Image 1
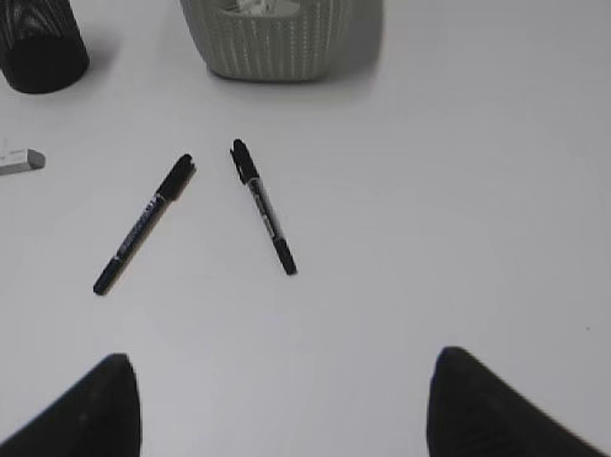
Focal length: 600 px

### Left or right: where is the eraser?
left

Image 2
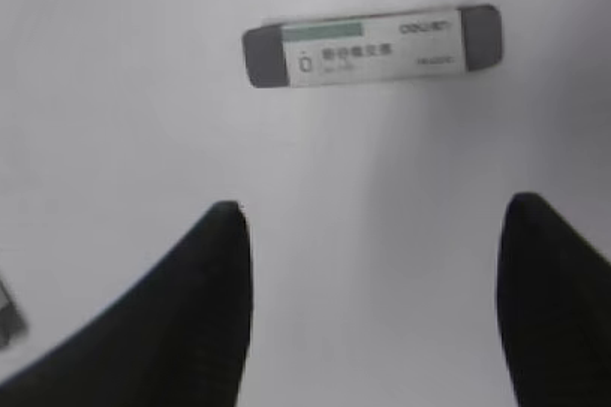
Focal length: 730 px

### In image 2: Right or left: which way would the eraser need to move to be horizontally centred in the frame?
left

